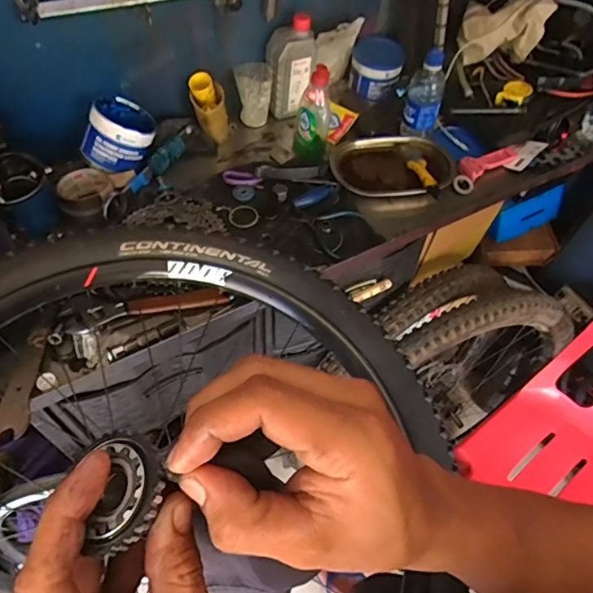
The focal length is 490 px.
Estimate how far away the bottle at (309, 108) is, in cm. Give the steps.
Edges: (319, 64), (307, 163)
True size ≈ 17.8 cm
Apparent size = √((319 − 307)² + (163 − 64)²) = 100 px
Distance = focal length × true size / apparent size = 490 × 17.8 / 100 = 87.2 cm
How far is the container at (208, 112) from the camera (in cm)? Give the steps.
Edges: (198, 71), (224, 142)
True size ≈ 13.5 cm
Apparent size = √((224 − 198)² + (142 − 71)²) = 76 px
Distance = focal length × true size / apparent size = 490 × 13.5 / 76 = 87.0 cm
